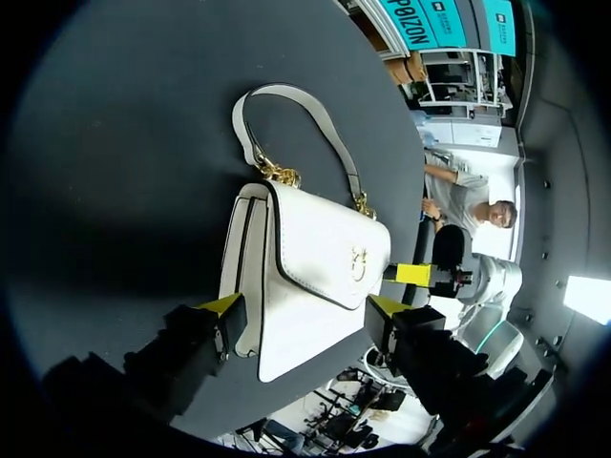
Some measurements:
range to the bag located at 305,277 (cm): 12.4
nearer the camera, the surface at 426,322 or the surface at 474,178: surface at 426,322
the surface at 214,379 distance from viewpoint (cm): 13.9
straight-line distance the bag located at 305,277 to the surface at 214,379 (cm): 14.6
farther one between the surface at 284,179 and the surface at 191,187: surface at 284,179
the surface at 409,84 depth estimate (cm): 257.4
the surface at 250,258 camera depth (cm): 12.3
